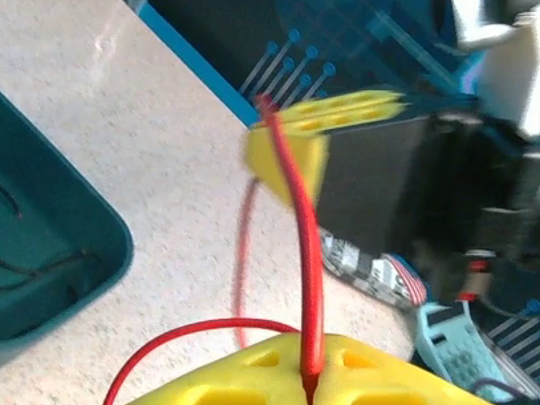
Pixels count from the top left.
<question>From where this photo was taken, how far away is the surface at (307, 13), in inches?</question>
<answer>about 29.0 in</answer>
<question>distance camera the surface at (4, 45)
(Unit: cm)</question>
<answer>about 59.3 cm</answer>
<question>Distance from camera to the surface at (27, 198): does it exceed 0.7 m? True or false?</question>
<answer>false</answer>
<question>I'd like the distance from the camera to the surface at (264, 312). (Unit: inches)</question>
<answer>about 21.6 in</answer>
